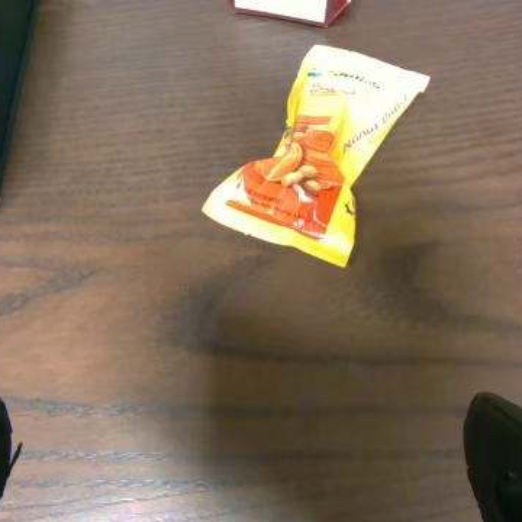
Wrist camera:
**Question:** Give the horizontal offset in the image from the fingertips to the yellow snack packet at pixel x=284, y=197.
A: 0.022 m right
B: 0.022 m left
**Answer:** A: 0.022 m right

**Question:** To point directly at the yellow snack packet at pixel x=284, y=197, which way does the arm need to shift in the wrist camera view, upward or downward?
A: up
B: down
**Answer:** A: up

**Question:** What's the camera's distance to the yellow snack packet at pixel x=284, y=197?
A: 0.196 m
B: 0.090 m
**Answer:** A: 0.196 m

